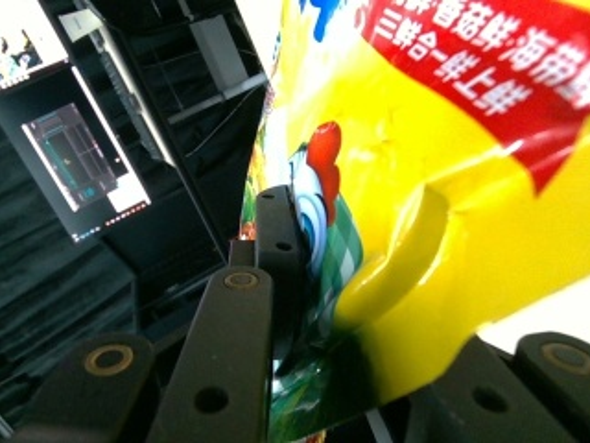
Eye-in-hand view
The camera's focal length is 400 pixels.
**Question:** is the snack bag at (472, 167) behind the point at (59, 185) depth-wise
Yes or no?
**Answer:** no

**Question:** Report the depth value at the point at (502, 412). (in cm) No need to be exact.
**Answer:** 5 centimetres

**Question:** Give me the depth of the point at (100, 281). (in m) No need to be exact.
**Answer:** 2.10 metres

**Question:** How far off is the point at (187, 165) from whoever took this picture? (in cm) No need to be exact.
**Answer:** 121 centimetres

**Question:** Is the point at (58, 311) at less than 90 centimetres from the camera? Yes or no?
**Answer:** no

